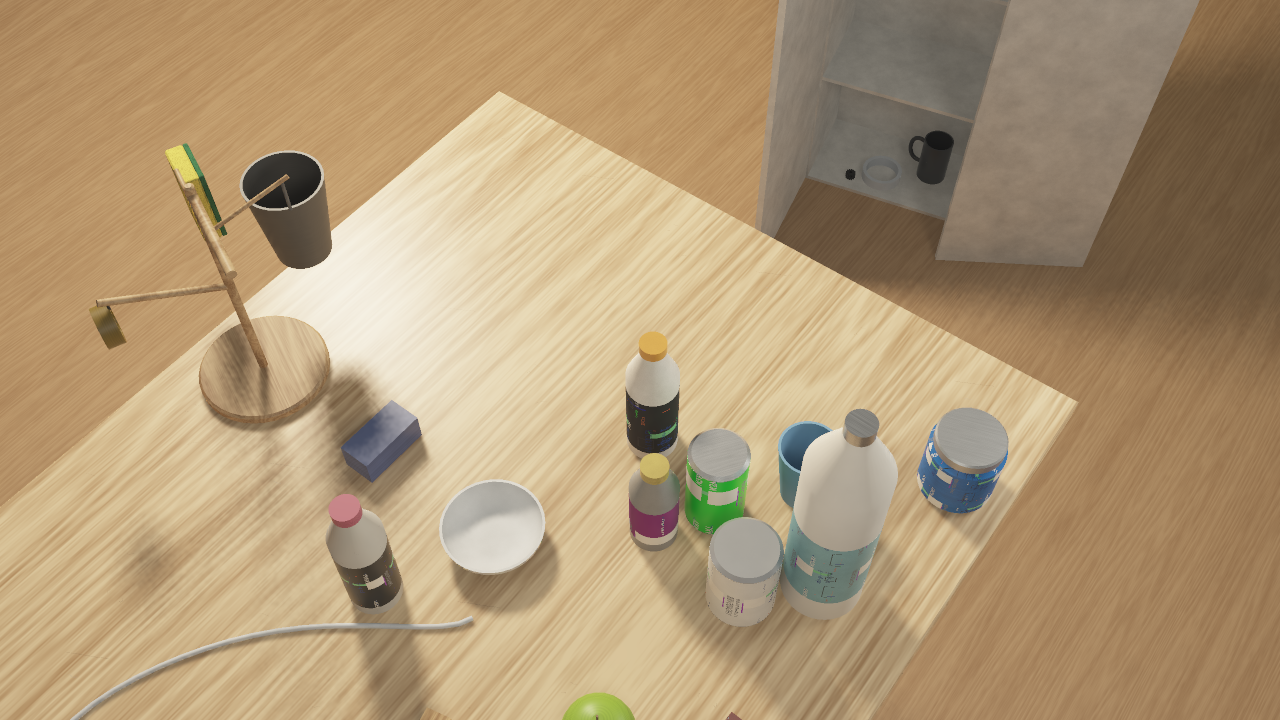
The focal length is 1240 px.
Question: More than 0.15 m wide: is that true of the can at pixel (743, 571)? Answer in JSON.
Answer: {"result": false}

